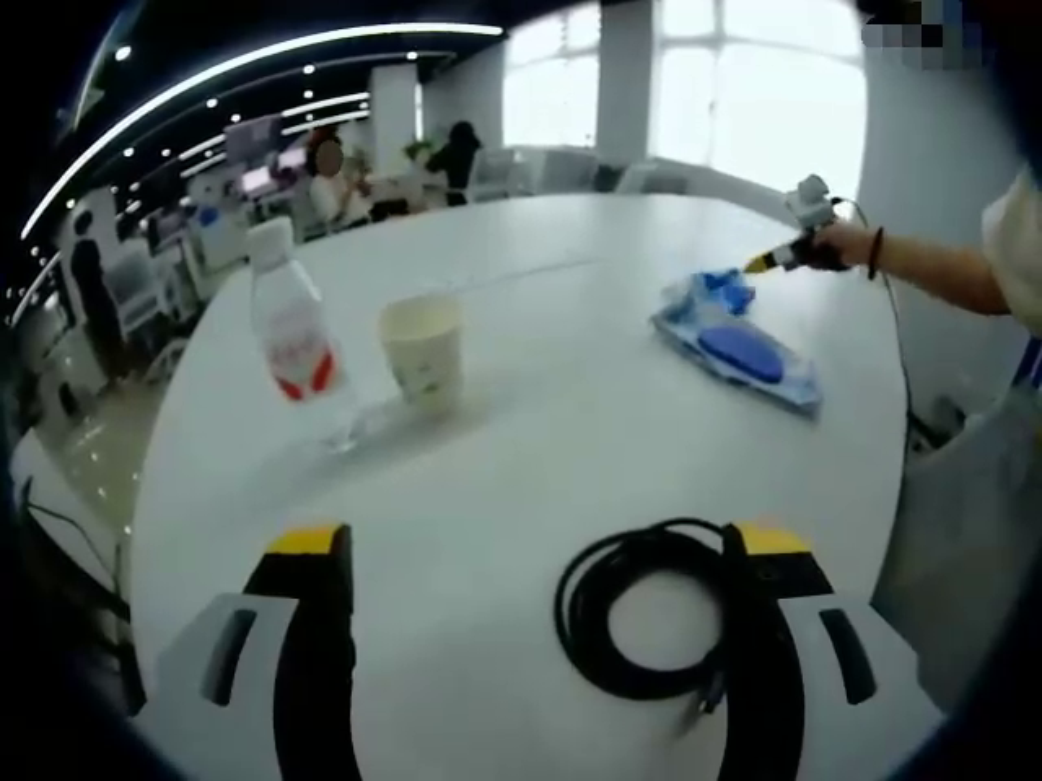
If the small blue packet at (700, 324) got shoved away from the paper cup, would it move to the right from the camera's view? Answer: Yes.
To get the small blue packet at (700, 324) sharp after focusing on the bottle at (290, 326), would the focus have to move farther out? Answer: Yes.
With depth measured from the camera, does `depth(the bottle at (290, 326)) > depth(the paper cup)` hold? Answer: No.
